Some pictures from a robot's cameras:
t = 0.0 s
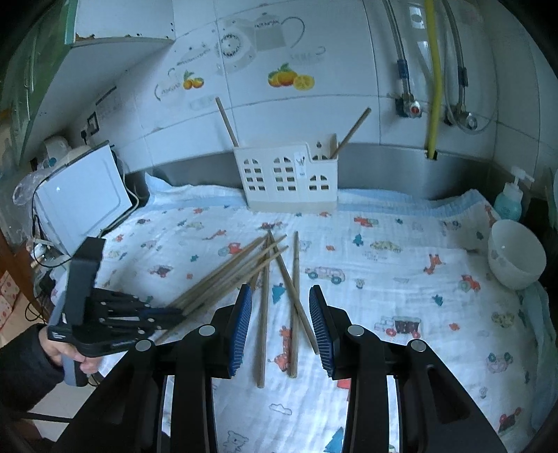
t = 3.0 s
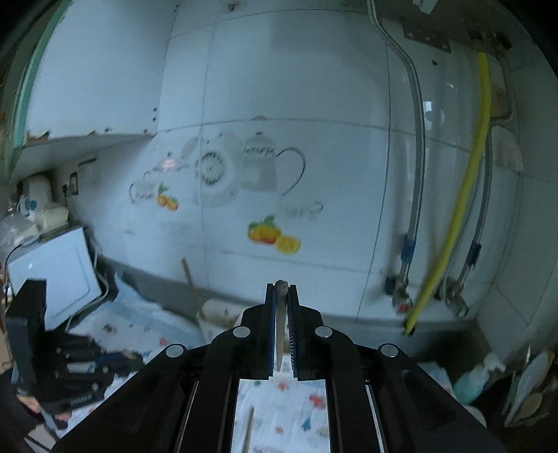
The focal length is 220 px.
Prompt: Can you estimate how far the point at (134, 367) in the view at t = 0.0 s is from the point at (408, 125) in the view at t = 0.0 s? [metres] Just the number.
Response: 0.528

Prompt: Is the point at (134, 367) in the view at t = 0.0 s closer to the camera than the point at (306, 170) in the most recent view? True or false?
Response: True.

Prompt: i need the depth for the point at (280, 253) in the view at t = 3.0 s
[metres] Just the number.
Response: 0.395

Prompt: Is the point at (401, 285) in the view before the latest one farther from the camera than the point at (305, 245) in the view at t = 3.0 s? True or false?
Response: False.

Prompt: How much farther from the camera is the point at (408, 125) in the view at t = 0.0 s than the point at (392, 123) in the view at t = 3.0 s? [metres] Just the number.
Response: 0.082

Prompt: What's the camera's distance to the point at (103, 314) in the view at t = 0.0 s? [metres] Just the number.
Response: 0.176

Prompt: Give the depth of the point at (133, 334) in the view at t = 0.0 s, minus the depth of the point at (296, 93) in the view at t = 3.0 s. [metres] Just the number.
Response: -0.122

